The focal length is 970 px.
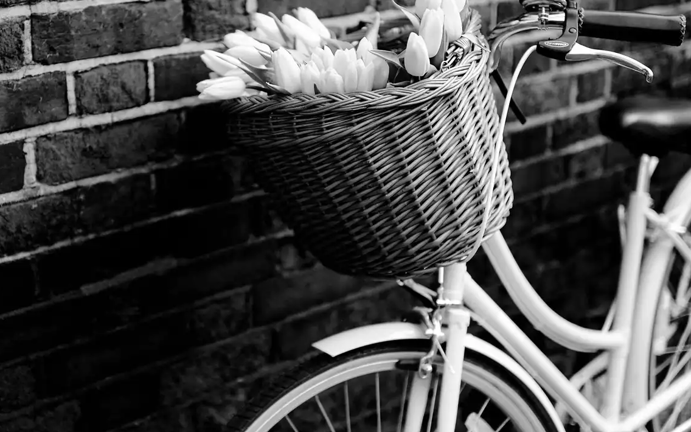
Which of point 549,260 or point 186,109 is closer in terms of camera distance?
point 186,109

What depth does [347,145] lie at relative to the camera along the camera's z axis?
1.35 metres

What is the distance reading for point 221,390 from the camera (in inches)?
80.5

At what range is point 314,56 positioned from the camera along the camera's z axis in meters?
1.41

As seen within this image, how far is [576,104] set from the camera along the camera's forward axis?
104 inches

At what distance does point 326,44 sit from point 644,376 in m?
1.19

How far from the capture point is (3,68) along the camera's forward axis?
62.7 inches

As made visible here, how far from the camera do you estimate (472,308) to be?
1.87 meters

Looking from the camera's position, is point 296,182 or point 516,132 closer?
point 296,182

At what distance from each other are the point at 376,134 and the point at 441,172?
133 millimetres

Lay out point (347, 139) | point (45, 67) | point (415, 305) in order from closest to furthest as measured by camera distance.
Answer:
point (347, 139) < point (45, 67) < point (415, 305)

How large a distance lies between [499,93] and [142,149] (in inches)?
31.0

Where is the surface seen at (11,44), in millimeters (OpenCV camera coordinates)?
(-561, -289, 1594)

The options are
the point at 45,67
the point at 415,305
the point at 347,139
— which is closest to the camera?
the point at 347,139

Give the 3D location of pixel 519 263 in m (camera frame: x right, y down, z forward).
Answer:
(0.46, 0.13, 2.62)

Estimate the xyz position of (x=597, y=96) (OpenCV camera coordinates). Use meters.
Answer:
(0.67, -0.32, 2.68)

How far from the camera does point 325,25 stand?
6.62 feet

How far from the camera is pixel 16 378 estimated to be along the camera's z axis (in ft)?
5.66

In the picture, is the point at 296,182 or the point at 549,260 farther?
the point at 549,260

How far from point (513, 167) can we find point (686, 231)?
17.8 inches

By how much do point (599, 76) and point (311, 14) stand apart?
1280 mm

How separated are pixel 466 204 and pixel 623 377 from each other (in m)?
0.96

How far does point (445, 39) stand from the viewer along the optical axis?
147 cm
